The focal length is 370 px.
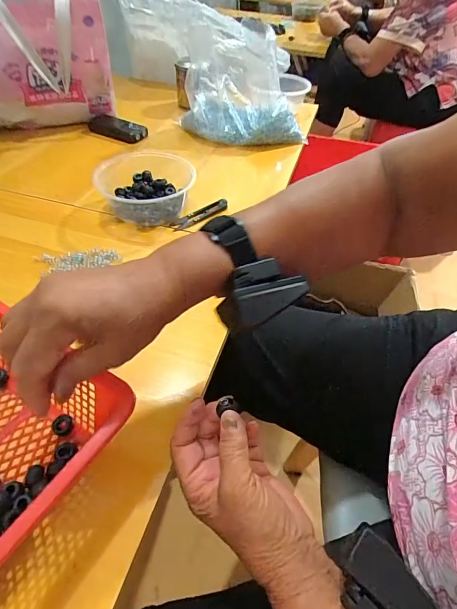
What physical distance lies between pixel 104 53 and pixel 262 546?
0.798 metres

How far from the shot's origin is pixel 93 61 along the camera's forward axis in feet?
2.229

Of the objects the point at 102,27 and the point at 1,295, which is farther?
the point at 102,27

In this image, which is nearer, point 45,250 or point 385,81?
point 45,250

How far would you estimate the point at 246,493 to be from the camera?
0.829 ft

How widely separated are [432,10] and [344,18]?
1.047 feet

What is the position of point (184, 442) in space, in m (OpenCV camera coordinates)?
(-0.036, 0.112, 0.298)

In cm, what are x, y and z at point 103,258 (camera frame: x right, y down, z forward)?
(-16.2, -6.0, 47.5)

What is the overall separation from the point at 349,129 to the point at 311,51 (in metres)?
0.705

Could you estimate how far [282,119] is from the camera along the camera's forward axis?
70.8 cm

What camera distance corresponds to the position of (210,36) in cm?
69.0

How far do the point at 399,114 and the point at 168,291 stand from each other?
5.359 feet

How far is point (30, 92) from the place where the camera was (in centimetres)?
66.5

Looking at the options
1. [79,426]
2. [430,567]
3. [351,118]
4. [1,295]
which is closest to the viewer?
[430,567]

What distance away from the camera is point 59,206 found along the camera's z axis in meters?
0.552

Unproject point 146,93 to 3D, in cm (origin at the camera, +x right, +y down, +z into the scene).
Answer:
(-20.0, -51.6, 89.9)

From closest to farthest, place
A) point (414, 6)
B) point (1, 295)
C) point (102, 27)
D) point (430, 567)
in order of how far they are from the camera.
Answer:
point (430, 567) → point (1, 295) → point (102, 27) → point (414, 6)

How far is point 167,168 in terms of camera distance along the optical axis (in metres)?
0.587

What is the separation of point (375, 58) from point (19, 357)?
141.9cm

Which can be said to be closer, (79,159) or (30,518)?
(30,518)

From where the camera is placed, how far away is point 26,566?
258 millimetres

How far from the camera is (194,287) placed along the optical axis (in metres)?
0.259

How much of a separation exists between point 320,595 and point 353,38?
154.5cm
